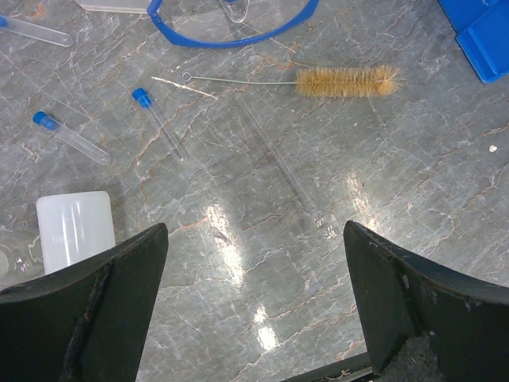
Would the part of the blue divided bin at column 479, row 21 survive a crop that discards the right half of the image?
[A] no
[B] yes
[A]
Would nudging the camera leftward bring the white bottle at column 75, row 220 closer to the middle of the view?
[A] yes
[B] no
[A]
